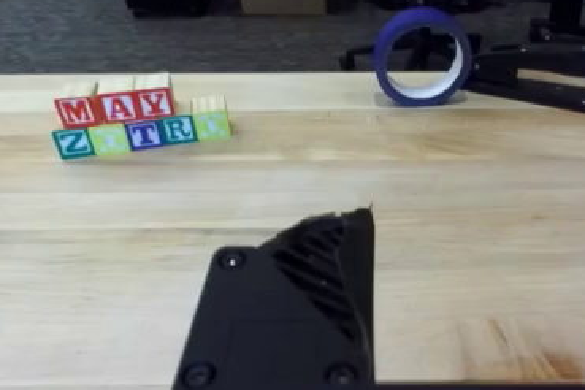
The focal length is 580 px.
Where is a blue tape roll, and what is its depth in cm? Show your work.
Position in the image: (433, 94)
Edge pixels: (373, 56), (471, 56)
Apparent size = 471 - 373 = 98 px
Physical size ≈ 9.8 cm
Depth = focal length × physical size / apparent size = 580 × 9.8 / 98 = 58.0 cm
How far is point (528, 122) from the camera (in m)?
0.576
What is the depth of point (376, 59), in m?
0.569
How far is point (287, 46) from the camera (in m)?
2.981
